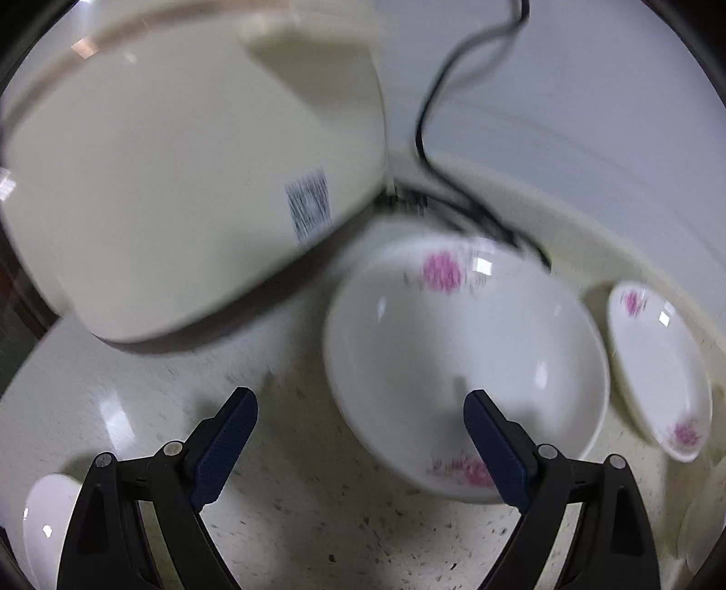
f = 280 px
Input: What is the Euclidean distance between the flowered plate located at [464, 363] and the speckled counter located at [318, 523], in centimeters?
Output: about 10.4 cm
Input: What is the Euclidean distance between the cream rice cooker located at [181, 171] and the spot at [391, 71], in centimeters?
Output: about 24.3 cm
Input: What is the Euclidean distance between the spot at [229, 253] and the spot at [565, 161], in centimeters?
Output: about 25.0 cm
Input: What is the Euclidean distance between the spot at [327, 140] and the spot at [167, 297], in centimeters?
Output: about 10.2 cm
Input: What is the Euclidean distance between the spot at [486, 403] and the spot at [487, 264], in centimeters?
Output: about 10.8 cm
